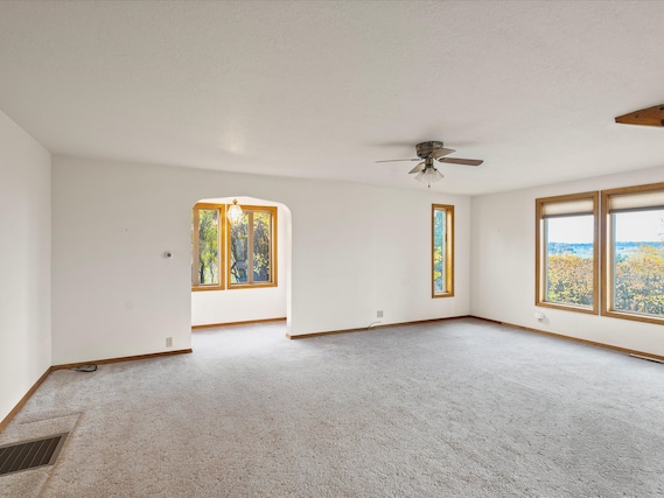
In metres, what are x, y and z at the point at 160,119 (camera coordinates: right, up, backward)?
(-1.43, 1.08, -2.94)

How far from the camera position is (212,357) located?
4.64 metres

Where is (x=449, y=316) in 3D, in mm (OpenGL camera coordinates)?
(2311, -1334, -7188)

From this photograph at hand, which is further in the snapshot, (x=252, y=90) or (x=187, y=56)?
(x=252, y=90)

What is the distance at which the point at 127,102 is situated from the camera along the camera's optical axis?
8.45 feet

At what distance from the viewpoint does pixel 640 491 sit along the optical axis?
2205 mm

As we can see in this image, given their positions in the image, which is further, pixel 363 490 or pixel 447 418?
pixel 447 418

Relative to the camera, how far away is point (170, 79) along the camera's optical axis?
2.24m

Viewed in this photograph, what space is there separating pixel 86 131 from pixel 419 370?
4.23m

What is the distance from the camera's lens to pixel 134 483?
2.13m

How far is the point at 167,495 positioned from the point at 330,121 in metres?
2.85

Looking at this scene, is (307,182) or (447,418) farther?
(307,182)

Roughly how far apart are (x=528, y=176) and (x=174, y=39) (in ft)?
16.8

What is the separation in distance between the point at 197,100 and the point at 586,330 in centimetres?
608

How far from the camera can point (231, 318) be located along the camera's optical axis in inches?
262

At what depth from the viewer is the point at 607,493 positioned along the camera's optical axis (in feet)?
7.12

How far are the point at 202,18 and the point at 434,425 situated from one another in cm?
314

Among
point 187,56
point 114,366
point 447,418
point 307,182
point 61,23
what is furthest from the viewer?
point 307,182

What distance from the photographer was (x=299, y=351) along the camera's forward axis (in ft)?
16.2

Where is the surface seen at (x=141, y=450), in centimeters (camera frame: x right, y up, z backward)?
(-134, -141, -247)

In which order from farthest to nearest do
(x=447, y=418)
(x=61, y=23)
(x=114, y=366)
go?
1. (x=114, y=366)
2. (x=447, y=418)
3. (x=61, y=23)

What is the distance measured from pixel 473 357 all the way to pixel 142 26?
15.7ft

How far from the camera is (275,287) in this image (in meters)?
7.11
